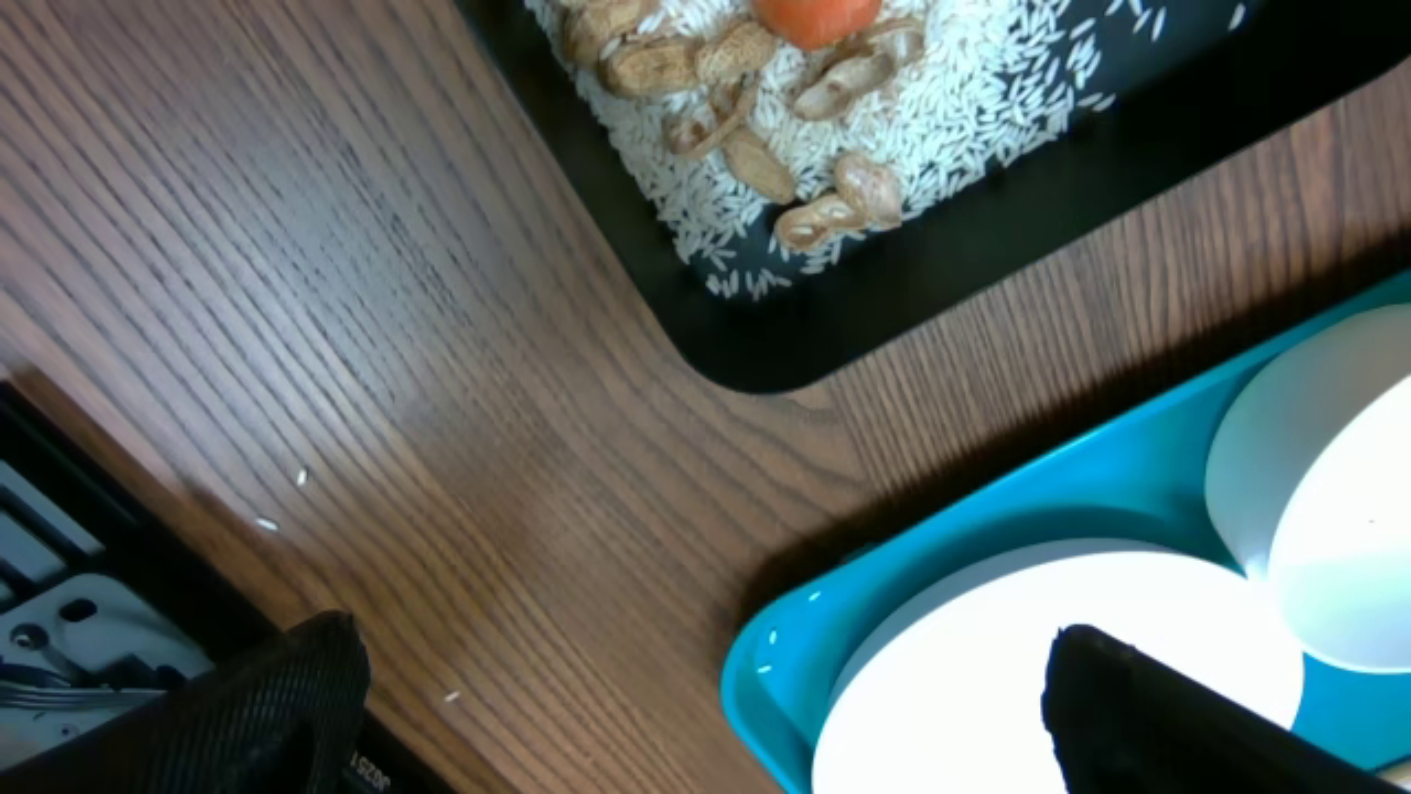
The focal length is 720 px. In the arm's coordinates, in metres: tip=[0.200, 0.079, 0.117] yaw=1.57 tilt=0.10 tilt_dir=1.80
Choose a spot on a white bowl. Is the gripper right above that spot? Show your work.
White bowl: pixel (1310, 453)
Going straight down, the gripper lands at: (666, 336)
Offset right in the image ≈ 0.173 m
Offset up in the image ≈ -0.022 m
Image right, in the arm's axes = (cos(yaw), sin(yaw)) = (cos(1.57), sin(1.57)) = (0.001, 1.000)
Image up, in the arm's axes = (-sin(yaw), cos(yaw)) = (-1.000, 0.001)
Move = offset right × image right + offset up × image up = 0.173 × (0.001, 1.000) + (-0.022) × (-1.000, 0.001) = (0.022, 0.173) m
Goal = tip + move = (0.200, 0.079) + (0.022, 0.173) = (0.222, 0.252) m
Length of the move = √(0.022² + 0.173²) = 0.174 m
Lined up (within 0.02 m)? 0.174 ≥ 0.02, so no
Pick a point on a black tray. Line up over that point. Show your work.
Black tray: pixel (1213, 89)
Going straight down, the gripper lands at: (666, 336)
Offset right in the image ≈ 0.134 m
Offset up in the image ≈ 0.068 m
Image right, in the arm's axes = (cos(yaw), sin(yaw)) = (cos(1.57), sin(1.57)) = (0.001, 1.000)
Image up, in the arm's axes = (-sin(yaw), cos(yaw)) = (-1.000, 0.001)
Move = offset right × image right + offset up × image up = 0.134 × (0.001, 1.000) + 0.068 × (-1.000, 0.001) = (-0.068, 0.134) m
Goal = tip + move = (0.200, 0.079) + (-0.068, 0.134) = (0.132, 0.213) m
Length of the move = √((-0.068)² + 0.134²) = 0.150 m
Lined up to begin with (within 0.02 m)? 0.150 ≥ 0.02, so no
